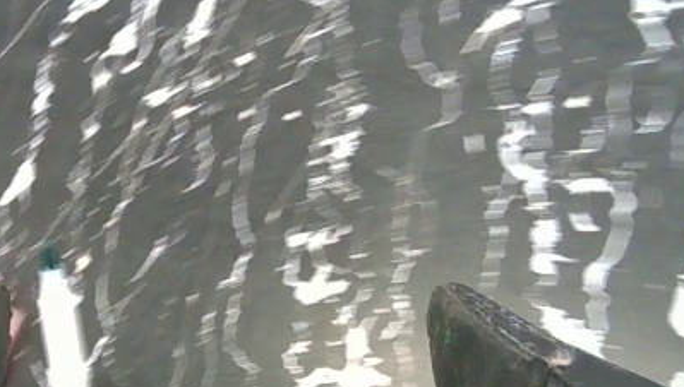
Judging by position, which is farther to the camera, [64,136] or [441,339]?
[64,136]

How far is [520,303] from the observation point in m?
0.385

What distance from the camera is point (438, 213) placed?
1.326ft

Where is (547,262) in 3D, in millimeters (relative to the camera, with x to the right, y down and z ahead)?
(103, 36, 391)

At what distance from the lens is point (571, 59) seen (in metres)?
0.428

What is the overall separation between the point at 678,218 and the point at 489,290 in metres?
0.100

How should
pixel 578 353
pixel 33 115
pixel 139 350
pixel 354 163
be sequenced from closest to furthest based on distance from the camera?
pixel 578 353, pixel 139 350, pixel 354 163, pixel 33 115

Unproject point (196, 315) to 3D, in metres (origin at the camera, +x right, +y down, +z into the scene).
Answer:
(-0.080, 0.066, 0.396)

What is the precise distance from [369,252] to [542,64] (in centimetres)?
14.4

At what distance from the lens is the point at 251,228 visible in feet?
1.344

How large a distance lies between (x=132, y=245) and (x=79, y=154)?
0.227 feet

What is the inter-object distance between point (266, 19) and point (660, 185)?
0.238 meters

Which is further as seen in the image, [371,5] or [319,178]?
[371,5]

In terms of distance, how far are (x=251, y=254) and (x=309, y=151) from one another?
0.067 meters

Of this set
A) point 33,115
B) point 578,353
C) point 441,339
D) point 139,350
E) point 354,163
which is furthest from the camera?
point 33,115

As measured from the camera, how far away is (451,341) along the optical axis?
0.135 m

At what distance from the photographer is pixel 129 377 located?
38.7 centimetres

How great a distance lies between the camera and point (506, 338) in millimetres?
110

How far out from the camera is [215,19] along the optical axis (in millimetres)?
457

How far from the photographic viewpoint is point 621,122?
41.3cm

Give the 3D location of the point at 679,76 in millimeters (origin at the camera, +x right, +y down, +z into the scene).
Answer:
(178, -62, 419)

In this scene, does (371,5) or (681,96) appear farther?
(371,5)

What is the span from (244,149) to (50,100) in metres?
0.131
